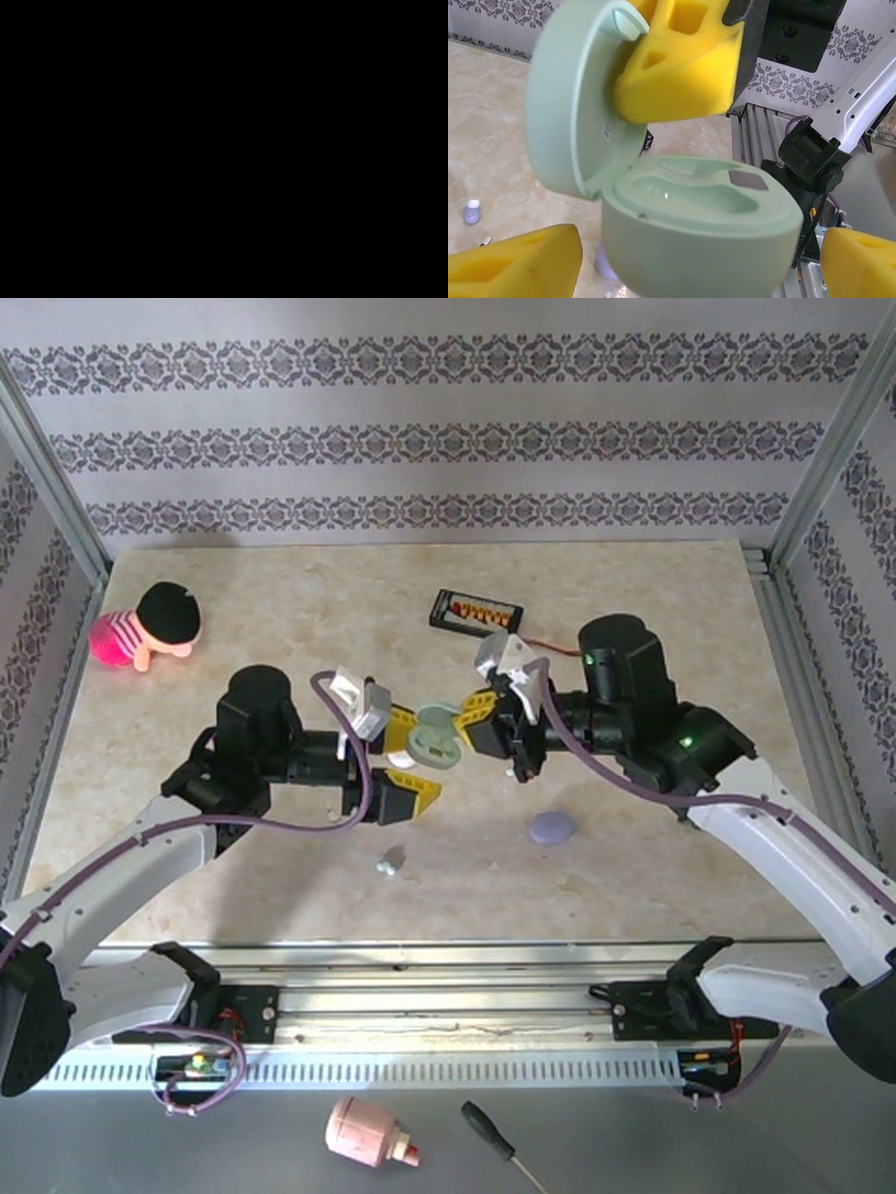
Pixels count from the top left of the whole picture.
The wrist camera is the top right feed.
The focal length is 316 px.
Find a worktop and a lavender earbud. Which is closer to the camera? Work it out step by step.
Worktop: pixel (496, 134), depth ~ 46.6 cm
Lavender earbud: pixel (472, 212), depth ~ 34.6 cm
Compare the depths: 34.6 < 46.6
Closer to the camera: lavender earbud
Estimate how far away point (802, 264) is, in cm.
42.6
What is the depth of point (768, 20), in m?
0.136
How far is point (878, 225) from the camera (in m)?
0.537
